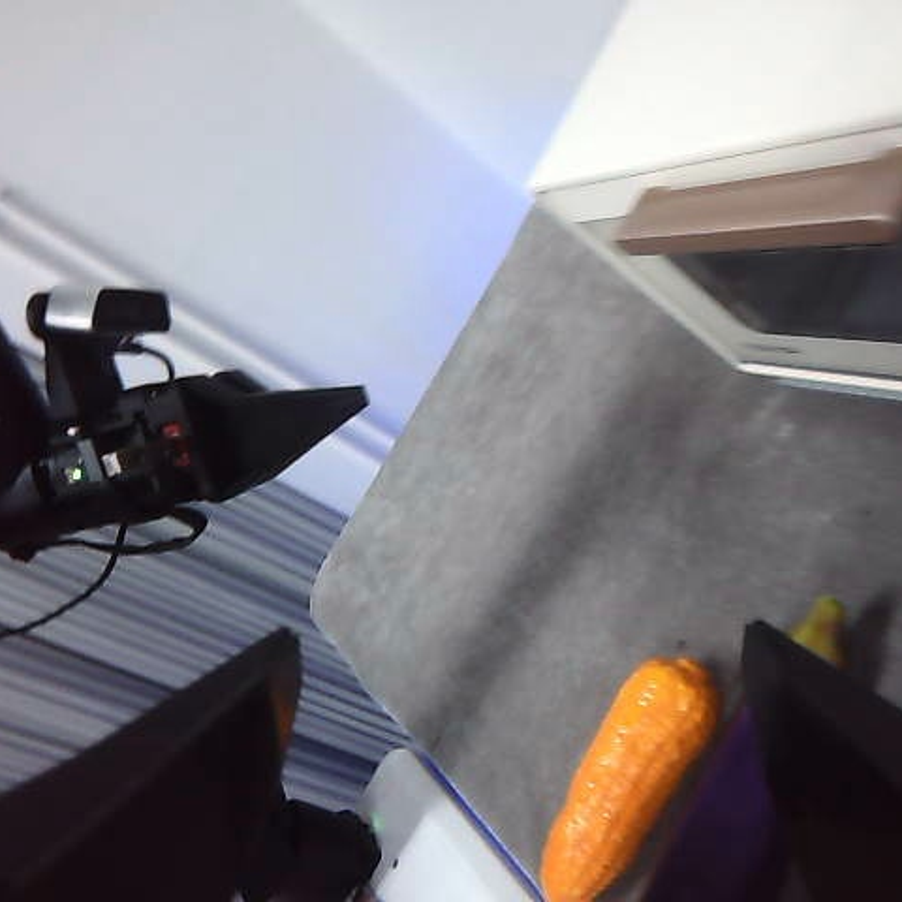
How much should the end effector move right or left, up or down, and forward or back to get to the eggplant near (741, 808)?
right 9.0 centimetres, down 19.2 centimetres, forward 16.8 centimetres
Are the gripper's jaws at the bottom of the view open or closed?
They are open.
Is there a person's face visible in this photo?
No, there is no face in view.
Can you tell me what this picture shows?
A tilted wrist-camera view shows a grey tabletop with a bumpy orange vegetable-like object and a purple object, a white box-like appliance with a brown handle, and a black robot arm off to the left.
